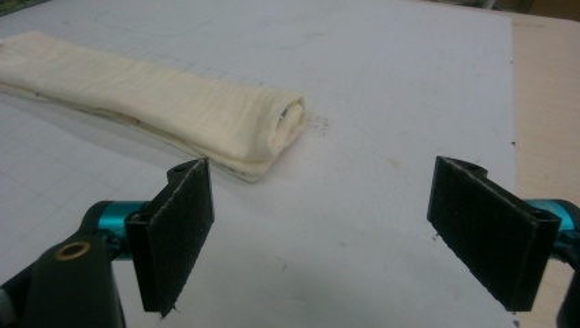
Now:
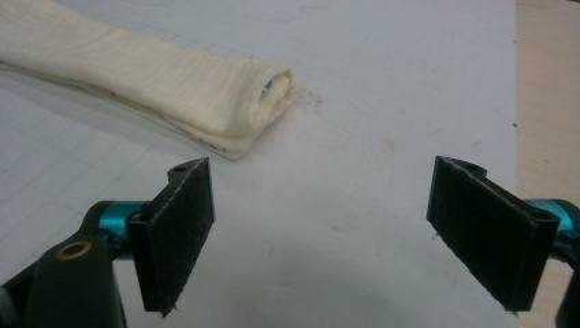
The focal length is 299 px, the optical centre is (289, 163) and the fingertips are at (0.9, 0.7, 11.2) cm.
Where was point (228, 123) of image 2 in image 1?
[249, 150]
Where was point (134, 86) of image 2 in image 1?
[161, 115]
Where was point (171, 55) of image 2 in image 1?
[191, 85]
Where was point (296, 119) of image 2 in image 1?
[305, 142]
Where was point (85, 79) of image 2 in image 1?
[114, 109]
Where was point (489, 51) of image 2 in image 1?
[487, 71]
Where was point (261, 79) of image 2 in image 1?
[278, 108]
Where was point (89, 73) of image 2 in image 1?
[121, 103]
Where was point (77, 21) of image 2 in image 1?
[105, 55]
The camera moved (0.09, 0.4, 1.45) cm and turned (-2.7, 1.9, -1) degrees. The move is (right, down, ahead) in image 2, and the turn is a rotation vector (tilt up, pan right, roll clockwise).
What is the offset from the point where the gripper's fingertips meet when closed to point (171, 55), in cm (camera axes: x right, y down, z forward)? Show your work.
In image 1: (191, 85)
Lens distortion: small
Corrected for the turn = (191, 85) rotated by (2.7, -1.9, 1) degrees = (180, 67)
Parallax in y = 67 - 55 = 12 px
Pixels from centre = 67 - 163 = -96 px
Depth = (focal length * move down - pixels from centre * move ahead) / parallax = (299 * 0.4 - (-96) * 1.45) / 12 = (119.6 - (-139.2)) / 12 = 258.8 / 12 = 21.6 cm
Right of the camera = (x - centre x) * depth / focal length = (171 - 289) * 21.6 / 299 = -8.5 cm
Down from the camera = (y - centre y) * depth / focal length = (55 - 163) * 21.6 / 299 = -7.8 cm
From the fingertips = (right, down, depth) - fingertips = (-8.5, -7.8, 21.6) - (0.9, 0.7, 11.2) = (-9.4, -8.5, 10.4) cm
Between the fingers? no
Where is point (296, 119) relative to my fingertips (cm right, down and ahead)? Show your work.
In image 1: (305, 142)
Lens distortion: small
Corrected for the turn = (305, 142) rotated by (2.7, -1.9, 1) degrees = (296, 128)
Parallax in y = 128 - 119 = 9 px, too small to triangulate
Depth by eye ~ 19.4 cm
Right of the camera = (x - centre x) * depth / focal length = (296 - 289) * 19.4 / 299 = 0.5 cm
Down from the camera = (y - centre y) * depth / focal length = (119 - 163) * 19.4 / 299 = -2.9 cm
From the fingertips = (right, down, depth) - fingertips = (0.5, -2.9, 19.4) - (0.9, 0.7, 11.2) = (-0.4, -3.6, 8.2) cm
Between the fingers? no
